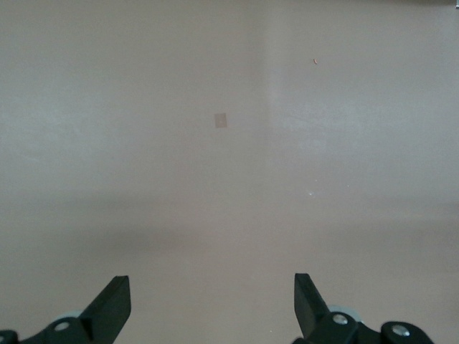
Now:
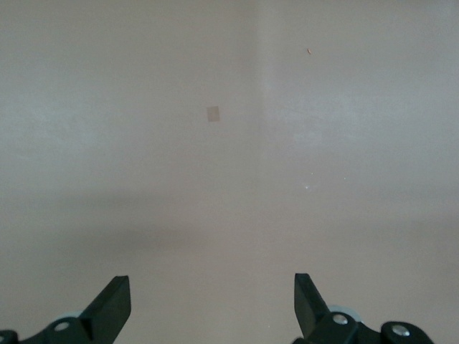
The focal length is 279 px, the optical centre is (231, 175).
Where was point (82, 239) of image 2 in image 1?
[89, 241]
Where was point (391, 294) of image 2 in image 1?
[392, 301]
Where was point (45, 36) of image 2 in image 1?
[59, 41]
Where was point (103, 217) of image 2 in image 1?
[110, 219]
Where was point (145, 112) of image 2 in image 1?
[154, 117]
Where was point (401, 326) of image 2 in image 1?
on the gripper
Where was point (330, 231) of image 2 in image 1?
[332, 238]
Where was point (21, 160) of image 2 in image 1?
[31, 161]
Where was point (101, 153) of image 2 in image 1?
[110, 157]
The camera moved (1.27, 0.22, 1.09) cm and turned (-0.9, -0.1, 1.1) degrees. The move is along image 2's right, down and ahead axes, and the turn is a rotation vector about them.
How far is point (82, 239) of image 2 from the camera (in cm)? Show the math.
Match in image 1: (89, 241)
Lens distortion: small
Without the rotation = (89, 241) rotated by (0.9, 0.1, -1.1) degrees = (91, 239)
Shift in x = 91 - 82 = 9 px, too small to triangulate
Depth ~ 57.4 cm
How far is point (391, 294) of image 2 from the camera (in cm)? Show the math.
Match in image 1: (392, 301)
Lens distortion: small
Without the rotation = (392, 301) rotated by (0.9, 0.1, -1.1) degrees = (394, 293)
Shift in x = 394 - 391 = 3 px, too small to triangulate
Depth ~ 61.2 cm
